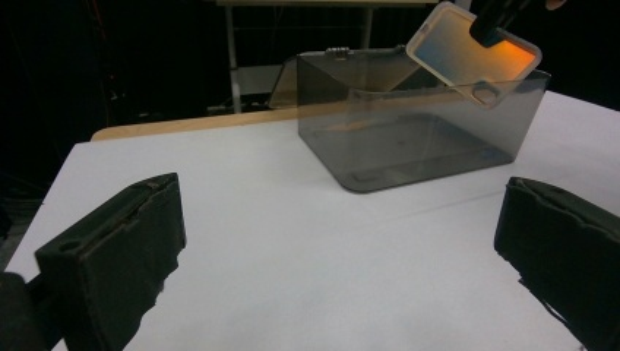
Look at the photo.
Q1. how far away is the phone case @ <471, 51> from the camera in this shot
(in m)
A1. 0.355 m

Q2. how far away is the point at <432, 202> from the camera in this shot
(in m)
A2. 0.292 m

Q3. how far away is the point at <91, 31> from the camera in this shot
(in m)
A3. 1.134 m

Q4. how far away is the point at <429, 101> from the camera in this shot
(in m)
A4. 0.270 m

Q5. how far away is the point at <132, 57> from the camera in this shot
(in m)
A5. 1.589 m

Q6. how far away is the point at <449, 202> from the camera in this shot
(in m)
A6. 0.293 m

